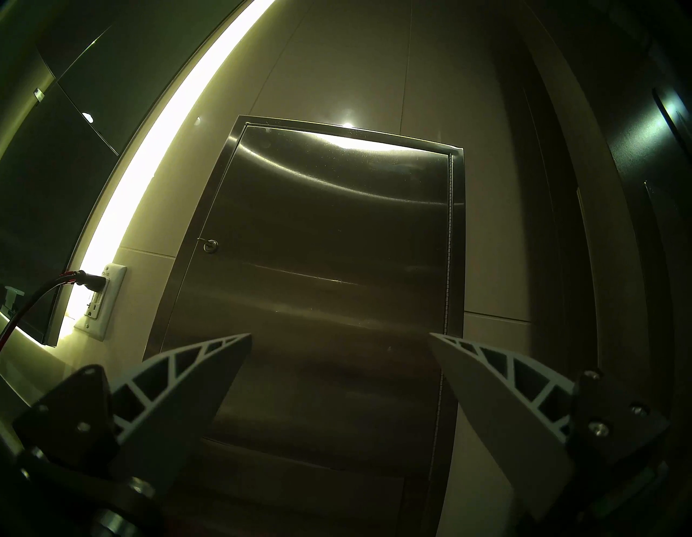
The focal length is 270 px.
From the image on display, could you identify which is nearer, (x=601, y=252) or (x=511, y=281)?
(x=601, y=252)

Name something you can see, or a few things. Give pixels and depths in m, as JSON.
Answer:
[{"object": "key", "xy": [210, 246], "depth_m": 0.390}]

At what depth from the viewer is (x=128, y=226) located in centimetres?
40.7

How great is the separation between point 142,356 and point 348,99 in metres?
0.581

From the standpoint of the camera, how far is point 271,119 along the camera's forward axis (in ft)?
1.574

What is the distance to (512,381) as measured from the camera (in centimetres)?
7.0

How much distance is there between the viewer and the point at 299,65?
1.794ft

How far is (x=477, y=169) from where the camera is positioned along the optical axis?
45.7 cm

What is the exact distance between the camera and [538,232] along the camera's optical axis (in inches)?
16.49

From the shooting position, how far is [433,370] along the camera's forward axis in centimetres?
33.9

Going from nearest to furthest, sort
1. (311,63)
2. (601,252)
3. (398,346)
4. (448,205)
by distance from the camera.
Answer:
(601,252), (398,346), (448,205), (311,63)

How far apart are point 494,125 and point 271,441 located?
680 mm

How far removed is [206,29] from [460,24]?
0.721 m

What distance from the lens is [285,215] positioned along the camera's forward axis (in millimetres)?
411

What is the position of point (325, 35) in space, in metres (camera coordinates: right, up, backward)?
(-0.040, 0.592, -0.595)

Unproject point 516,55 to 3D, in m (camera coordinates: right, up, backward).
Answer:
(0.503, 0.605, -0.609)

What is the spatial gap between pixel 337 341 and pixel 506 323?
0.822 ft

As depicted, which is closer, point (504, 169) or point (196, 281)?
point (196, 281)
